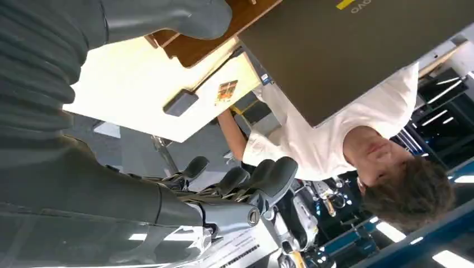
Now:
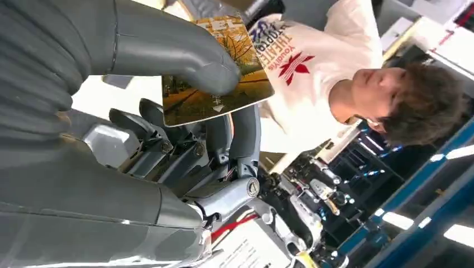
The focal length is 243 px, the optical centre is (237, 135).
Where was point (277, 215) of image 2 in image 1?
[278, 214]
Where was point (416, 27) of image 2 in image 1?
[458, 51]
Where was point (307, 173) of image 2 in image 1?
hidden
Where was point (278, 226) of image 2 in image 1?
[277, 225]
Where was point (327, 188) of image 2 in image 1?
[329, 189]
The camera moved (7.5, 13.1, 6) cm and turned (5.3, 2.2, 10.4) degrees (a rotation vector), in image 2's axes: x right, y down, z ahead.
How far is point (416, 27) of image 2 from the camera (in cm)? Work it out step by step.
Same point in image 1: (458, 51)
Lens distortion: small
With the camera's turn undone = (458, 51) rotated by (-5.3, -2.2, -10.4) degrees = (419, 43)
Parallax in y = 43 − 27 = 16 px
Pixels from centre = 43 − 135 = -92 px
Depth = (focal length × move down − pixels from centre × move ahead) ÷ parallax = (243 × 13.1 − (-92) × 6) ÷ 16 = (3183.3 − (-552)) ÷ 16 = 3735.3 ÷ 16 = 233.5 cm
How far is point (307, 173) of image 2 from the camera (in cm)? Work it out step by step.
Same point in image 1: hidden, so can't triangulate
Depth by eye ≈ 444.6 cm
